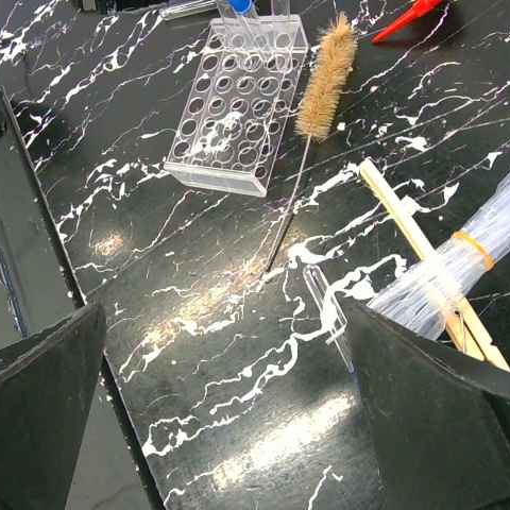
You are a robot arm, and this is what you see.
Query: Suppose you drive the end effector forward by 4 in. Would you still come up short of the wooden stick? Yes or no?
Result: no
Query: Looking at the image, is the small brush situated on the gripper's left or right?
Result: right
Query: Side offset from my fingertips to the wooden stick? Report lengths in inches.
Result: 5.5 right
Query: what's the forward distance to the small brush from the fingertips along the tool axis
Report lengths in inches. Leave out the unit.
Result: 8.7
